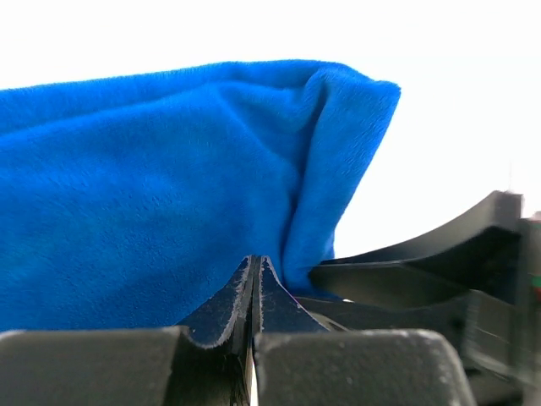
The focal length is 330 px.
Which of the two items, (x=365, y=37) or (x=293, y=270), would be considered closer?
(x=293, y=270)

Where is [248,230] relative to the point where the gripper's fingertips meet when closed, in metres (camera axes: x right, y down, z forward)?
(-0.005, -0.012, 0.013)

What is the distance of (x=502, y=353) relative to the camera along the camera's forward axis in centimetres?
9.2

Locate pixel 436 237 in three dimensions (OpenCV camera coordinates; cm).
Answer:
(7.1, 1.4, 14.4)

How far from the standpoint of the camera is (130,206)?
12.3 cm

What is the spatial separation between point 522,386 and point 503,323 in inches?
0.65

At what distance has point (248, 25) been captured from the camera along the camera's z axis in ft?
0.607

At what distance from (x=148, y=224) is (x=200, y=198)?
0.025m

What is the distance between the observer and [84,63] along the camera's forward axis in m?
0.134

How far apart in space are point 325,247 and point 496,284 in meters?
0.084

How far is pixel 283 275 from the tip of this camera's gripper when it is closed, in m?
0.042

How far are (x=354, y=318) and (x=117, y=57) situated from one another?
157 millimetres

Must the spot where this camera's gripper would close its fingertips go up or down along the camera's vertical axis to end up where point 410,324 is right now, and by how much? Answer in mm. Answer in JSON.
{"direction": "down", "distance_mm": 20}

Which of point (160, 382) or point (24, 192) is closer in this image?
point (160, 382)

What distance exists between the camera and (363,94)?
0.153 meters

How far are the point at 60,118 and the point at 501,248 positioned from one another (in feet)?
0.554

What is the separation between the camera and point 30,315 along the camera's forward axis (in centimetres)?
11.1

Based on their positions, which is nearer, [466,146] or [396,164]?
[396,164]

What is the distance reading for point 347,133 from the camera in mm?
158

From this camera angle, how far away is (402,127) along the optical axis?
0.311 m

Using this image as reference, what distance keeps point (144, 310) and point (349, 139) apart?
0.390ft

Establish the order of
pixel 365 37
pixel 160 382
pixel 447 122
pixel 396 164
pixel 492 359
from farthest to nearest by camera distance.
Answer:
pixel 447 122 → pixel 396 164 → pixel 365 37 → pixel 492 359 → pixel 160 382

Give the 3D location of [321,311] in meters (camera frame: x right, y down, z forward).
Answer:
(0.023, 0.052, 0.163)

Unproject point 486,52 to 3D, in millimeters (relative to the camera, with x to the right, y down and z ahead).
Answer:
(287, -208, 444)

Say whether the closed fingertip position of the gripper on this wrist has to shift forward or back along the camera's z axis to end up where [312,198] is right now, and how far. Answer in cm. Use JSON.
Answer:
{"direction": "forward", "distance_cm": 2.4}

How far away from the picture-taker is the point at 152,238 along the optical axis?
13.1 cm

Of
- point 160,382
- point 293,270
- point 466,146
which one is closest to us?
point 160,382
